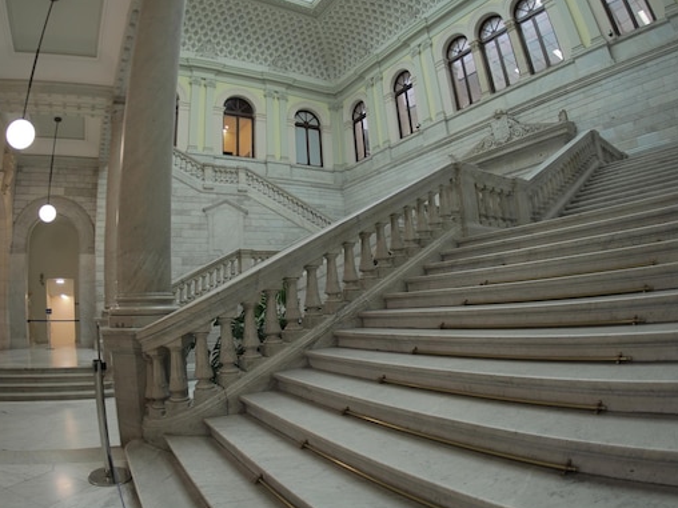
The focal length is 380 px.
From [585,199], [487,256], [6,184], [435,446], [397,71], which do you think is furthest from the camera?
[397,71]

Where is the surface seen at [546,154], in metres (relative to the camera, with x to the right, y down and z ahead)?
(6.03, -2.92, 11.65)

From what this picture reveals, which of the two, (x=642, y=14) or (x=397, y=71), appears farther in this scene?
(x=397, y=71)

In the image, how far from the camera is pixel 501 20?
1427 centimetres

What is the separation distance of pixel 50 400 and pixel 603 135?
1451 cm

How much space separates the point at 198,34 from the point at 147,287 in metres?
17.4

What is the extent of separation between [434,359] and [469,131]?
13.2 metres

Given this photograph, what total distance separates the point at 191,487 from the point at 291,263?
2005 millimetres

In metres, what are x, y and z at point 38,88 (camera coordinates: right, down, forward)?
(-5.87, -3.22, 7.07)

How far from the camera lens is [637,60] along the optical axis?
36.4 feet

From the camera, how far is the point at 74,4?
18.4 feet

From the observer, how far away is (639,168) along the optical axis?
7.40 metres

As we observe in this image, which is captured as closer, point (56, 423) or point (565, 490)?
point (565, 490)

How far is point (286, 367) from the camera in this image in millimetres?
3394

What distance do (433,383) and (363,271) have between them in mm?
2002

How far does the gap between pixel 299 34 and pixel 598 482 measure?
2093 centimetres

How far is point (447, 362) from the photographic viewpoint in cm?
258

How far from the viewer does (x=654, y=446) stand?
1405mm

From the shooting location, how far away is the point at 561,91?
40.5 ft

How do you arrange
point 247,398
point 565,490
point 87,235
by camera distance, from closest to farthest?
point 565,490, point 247,398, point 87,235

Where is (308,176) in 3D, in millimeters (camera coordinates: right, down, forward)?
(-1509, -3717, 18313)

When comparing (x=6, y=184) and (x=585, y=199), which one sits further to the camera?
(x=6, y=184)

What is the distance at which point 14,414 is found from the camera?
15.7ft
